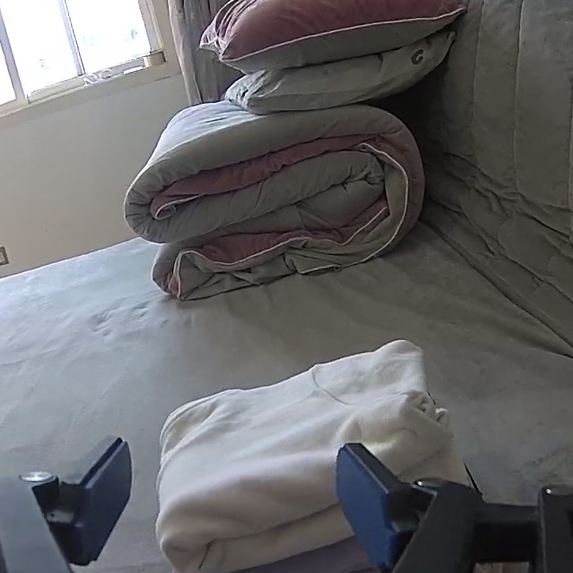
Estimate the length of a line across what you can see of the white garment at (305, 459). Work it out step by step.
True span ≈ 16.2 cm
Edge pixels: (158, 503), (447, 417)
Apparent span = √((447 - 158)² + (503 - 417)²) = 302 px
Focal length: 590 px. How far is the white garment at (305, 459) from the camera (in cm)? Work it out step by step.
Distance from the camera = focal length · true span / apparent span = 590 · 16.2 / 302 = 31.6 cm
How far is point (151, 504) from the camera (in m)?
0.531
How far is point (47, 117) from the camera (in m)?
2.346
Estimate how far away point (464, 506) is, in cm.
8.4
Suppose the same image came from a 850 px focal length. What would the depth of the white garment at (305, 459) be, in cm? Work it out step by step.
Distance from the camera = focal length · true span / apparent span = 850 · 16.2 / 302 = 45.6 cm
